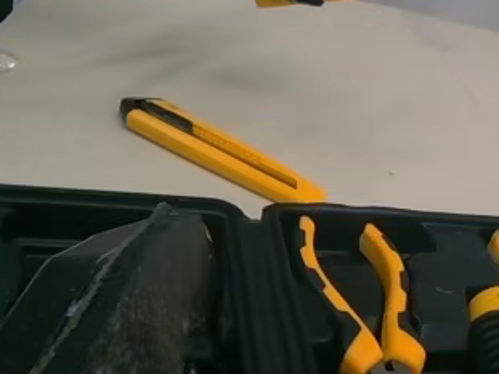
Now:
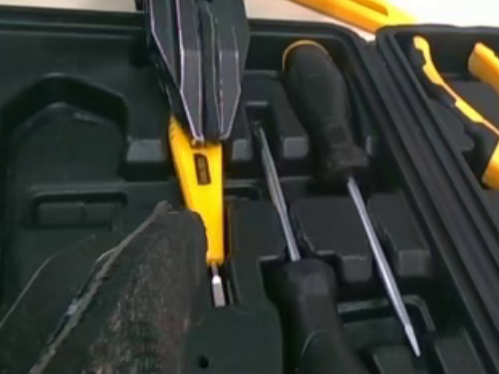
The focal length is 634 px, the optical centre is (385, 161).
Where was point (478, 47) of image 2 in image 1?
[368, 227]
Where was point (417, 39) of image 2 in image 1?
[304, 219]
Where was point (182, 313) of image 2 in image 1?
on the gripper
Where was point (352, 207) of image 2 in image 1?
out of view
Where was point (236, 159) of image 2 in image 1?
hidden
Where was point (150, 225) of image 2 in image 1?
on the gripper
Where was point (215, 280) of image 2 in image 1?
out of view
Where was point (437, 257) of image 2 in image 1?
out of view
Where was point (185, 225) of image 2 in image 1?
on the gripper
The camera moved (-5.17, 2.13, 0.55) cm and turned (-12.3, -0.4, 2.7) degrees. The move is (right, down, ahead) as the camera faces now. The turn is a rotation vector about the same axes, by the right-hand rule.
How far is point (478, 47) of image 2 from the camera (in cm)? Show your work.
Same point in image 1: (368, 227)
Lens distortion: small
With the camera's turn undone = (368, 227) rotated by (12.3, 0.4, -2.7) degrees = (372, 91)
Disparity in x = 372 - 478 = -106 px
Pixels from centre = 372 - 385 = -13 px
Depth = (focal length * move right - pixels from centre * move ahead) / disparity = (634 * (-5.17) - (-13) * 0.55) / (-106) = (-3277.78 - (-7.15)) / (-106) = -3270.63 / (-106) = 30.9 cm
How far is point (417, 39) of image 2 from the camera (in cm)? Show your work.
Same point in image 1: (304, 219)
Lens distortion: small
With the camera's turn undone = (304, 219) rotated by (12.3, 0.4, -2.7) degrees = (308, 86)
Disparity in x = 308 - 417 = -109 px
Pixels from centre = 308 - 385 = -77 px
Depth = (focal length * move right - pixels from centre * move ahead) / disparity = (634 * (-5.17) - (-77) * 0.55) / (-109) = (-3277.78 - (-42.35)) / (-109) = -3235.43 / (-109) = 29.7 cm
